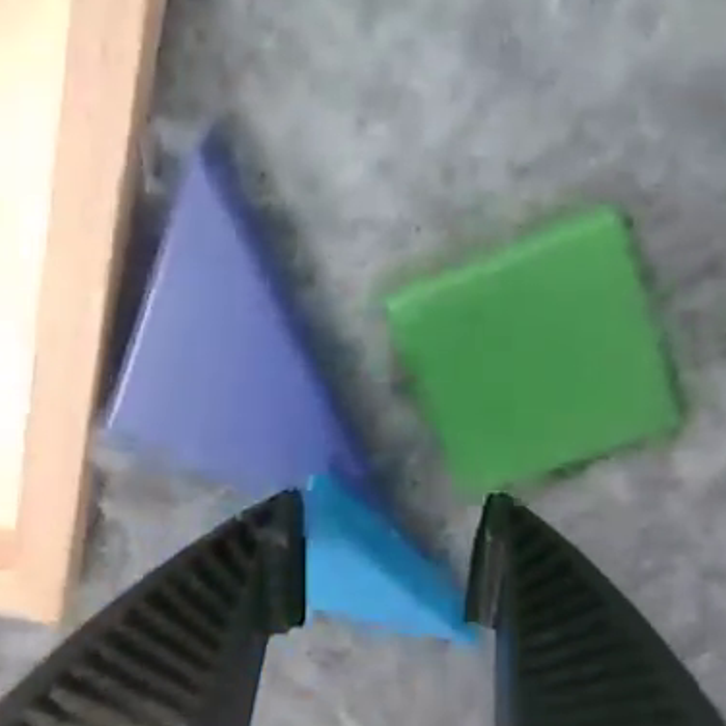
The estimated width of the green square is four centimetres.
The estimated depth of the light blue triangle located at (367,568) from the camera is fourteen centimetres.
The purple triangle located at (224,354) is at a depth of thirteen centimetres.
